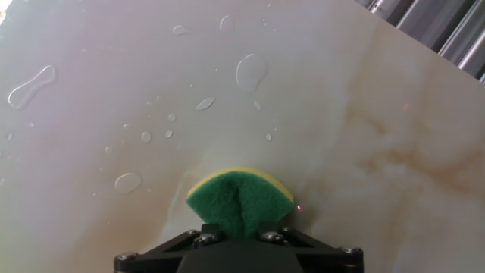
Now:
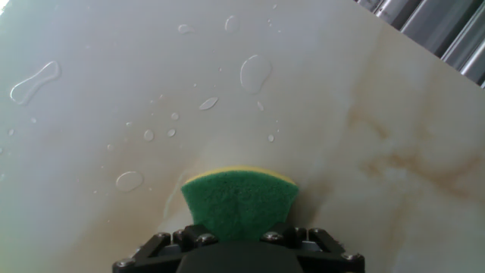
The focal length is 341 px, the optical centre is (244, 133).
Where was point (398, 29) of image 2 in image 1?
[394, 25]
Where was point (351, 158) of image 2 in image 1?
[349, 155]
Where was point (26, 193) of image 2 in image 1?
[25, 197]
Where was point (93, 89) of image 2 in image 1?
[90, 92]
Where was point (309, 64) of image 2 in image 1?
[305, 62]
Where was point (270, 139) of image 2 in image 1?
[268, 138]
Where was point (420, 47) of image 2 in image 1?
[417, 42]
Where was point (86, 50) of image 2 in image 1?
[82, 53]
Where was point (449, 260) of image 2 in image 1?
[451, 256]
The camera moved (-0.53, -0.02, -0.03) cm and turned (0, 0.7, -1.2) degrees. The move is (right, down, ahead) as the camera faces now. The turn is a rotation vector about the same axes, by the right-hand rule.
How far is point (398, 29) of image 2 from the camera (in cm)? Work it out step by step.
Match in image 1: (394, 25)
Lens distortion: small
Corrected for the turn = (394, 25) rotated by (0, -0.7, 1.2) degrees = (391, 29)
Shift in x = 391 - 398 = -7 px, too small to triangulate
Estimated depth ~ 26.3 cm
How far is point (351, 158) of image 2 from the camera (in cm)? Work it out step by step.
Match in image 1: (349, 155)
Lens distortion: small
Corrected for the turn = (349, 155) rotated by (0, -0.7, 1.2) degrees = (344, 157)
Shift in x = 344 - 351 = -7 px, too small to triangulate
Estimated depth ~ 26.6 cm
